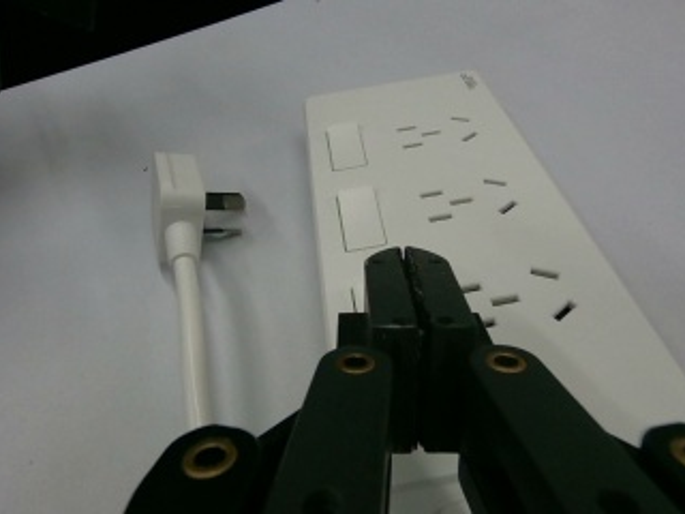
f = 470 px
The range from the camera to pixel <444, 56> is 286 mm.
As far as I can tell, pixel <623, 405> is 104 mm from the camera.
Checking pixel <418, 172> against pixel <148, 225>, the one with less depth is pixel <418, 172>.
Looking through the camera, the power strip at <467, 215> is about 154 mm away.
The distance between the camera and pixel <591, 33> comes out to 282 mm.
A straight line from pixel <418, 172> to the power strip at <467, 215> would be 29 mm long.
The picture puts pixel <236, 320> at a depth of 168 mm.
